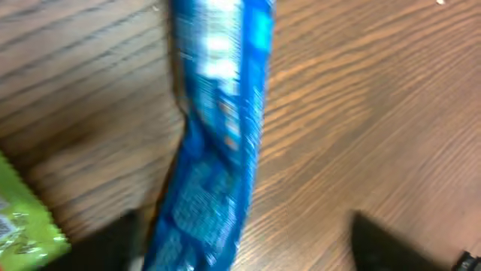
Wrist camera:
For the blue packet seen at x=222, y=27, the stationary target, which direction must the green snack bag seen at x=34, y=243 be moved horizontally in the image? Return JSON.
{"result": "right"}
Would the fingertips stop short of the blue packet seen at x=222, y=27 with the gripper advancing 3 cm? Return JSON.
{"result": true}
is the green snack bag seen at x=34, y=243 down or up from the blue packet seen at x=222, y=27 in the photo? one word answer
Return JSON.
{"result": "down"}
